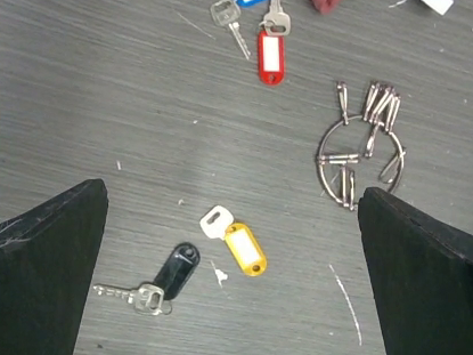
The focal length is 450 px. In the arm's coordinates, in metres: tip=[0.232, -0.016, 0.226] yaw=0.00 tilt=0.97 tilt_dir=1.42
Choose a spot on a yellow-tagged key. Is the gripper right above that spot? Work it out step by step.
Yellow-tagged key: pixel (242, 241)
Where the gripper would land: (174, 178)
Offset right in the image ≈ 0.055 m
Offset up in the image ≈ -0.050 m
Image right, in the arm's axes = (cos(yaw), sin(yaw)) = (cos(0.00), sin(0.00)) = (1.000, 0.000)
Image up, in the arm's axes = (-sin(yaw), cos(yaw)) = (0.000, 1.000)
Move = offset right · image right + offset up · image up = 0.055 · (1.000, 0.000) + (-0.050) · (0.000, 1.000) = (0.055, -0.050) m
Target = tip + move = (0.232, -0.016) + (0.055, -0.050) = (0.287, -0.066) m
Length of the move = √(0.055² + (-0.050)²) = 0.074 m
Lined up (within 0.02 m)? 0.074 ≥ 0.02, so no
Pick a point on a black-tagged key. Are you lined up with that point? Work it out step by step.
Black-tagged key: pixel (184, 260)
Where the gripper would land: (174, 178)
Offset right in the image ≈ 0.009 m
Offset up in the image ≈ -0.065 m
Image right, in the arm's axes = (cos(yaw), sin(yaw)) = (cos(0.00), sin(0.00)) = (1.000, 0.000)
Image up, in the arm's axes = (-sin(yaw), cos(yaw)) = (0.000, 1.000)
Move = offset right · image right + offset up · image up = 0.009 · (1.000, 0.000) + (-0.065) · (0.000, 1.000) = (0.009, -0.065) m
Target = tip + move = (0.232, -0.016) + (0.009, -0.065) = (0.241, -0.081) m
Length of the move = √(0.009² + (-0.065)²) = 0.066 m
Lined up (within 0.02 m)? 0.066 ≥ 0.02, so no
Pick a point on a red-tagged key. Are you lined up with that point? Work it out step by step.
Red-tagged key: pixel (269, 46)
Where the gripper would land: (174, 178)
Offset right in the image ≈ 0.076 m
Offset up in the image ≈ 0.112 m
Image right, in the arm's axes = (cos(yaw), sin(yaw)) = (cos(0.00), sin(0.00)) = (1.000, 0.000)
Image up, in the arm's axes = (-sin(yaw), cos(yaw)) = (0.000, 1.000)
Move = offset right · image right + offset up · image up = 0.076 · (1.000, 0.000) + 0.112 · (0.000, 1.000) = (0.076, 0.112) m
Target = tip + move = (0.232, -0.016) + (0.076, 0.112) = (0.308, 0.096) m
Length of the move = √(0.076² + 0.112²) = 0.135 m
Lined up (within 0.02 m)? 0.135 ≥ 0.02, so no
